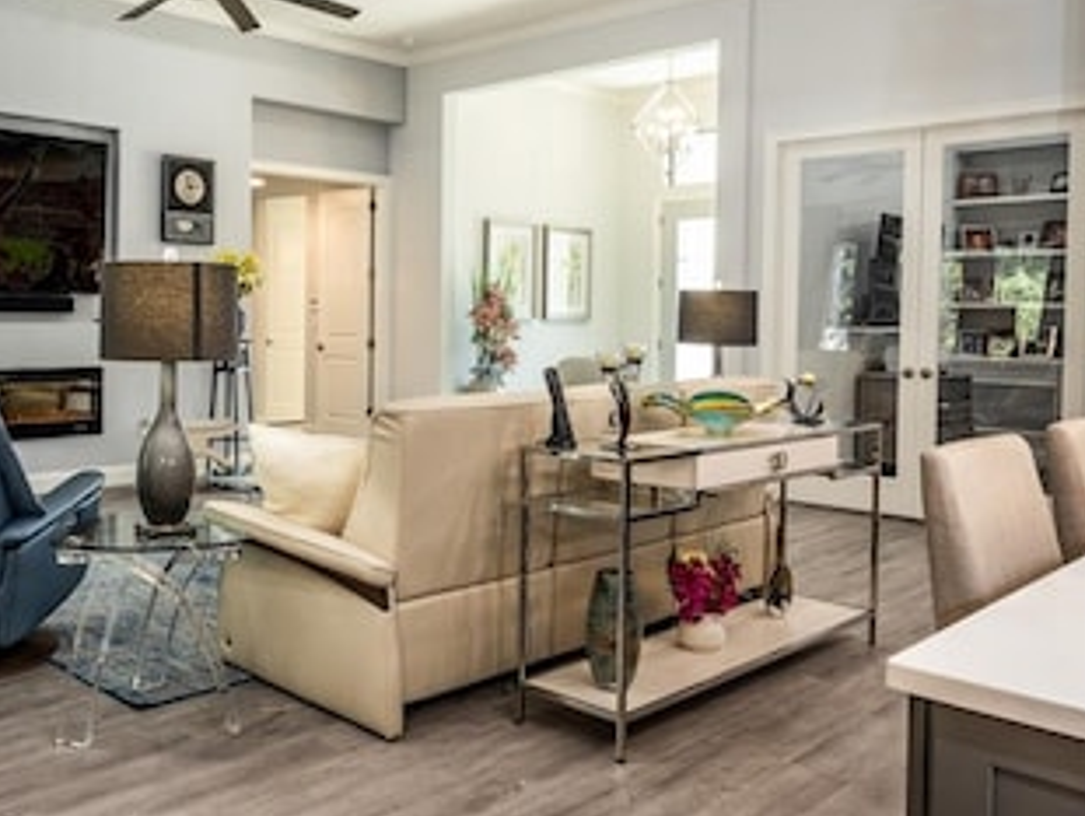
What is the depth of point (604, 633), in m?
2.955
